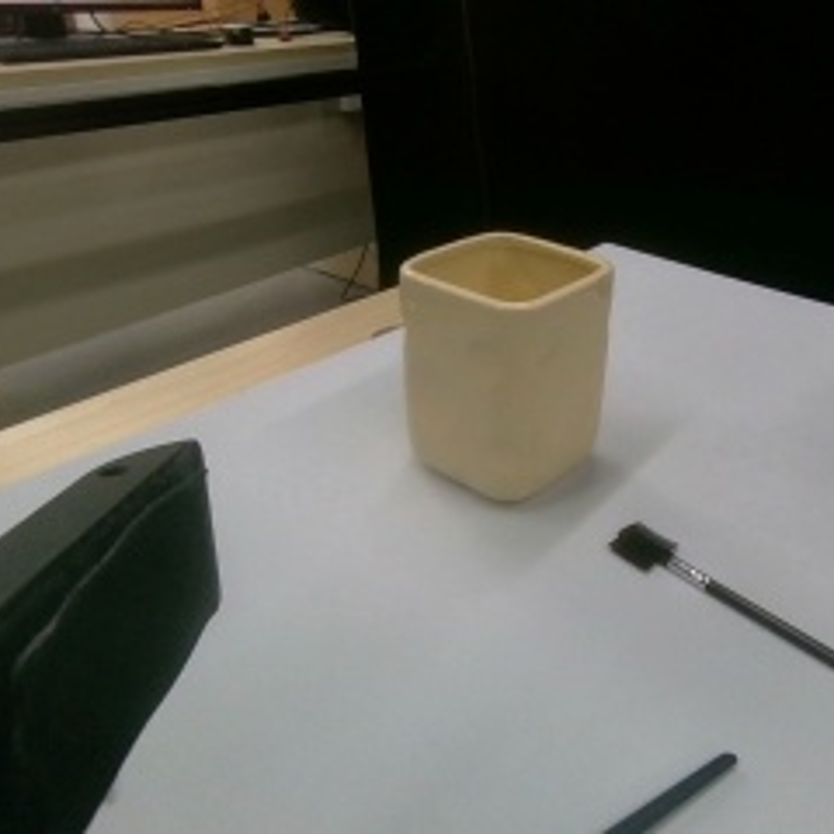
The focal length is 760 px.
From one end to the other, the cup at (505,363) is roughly 14 centimetres.
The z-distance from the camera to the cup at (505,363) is 33 centimetres.
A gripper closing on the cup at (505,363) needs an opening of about 10 centimetres.
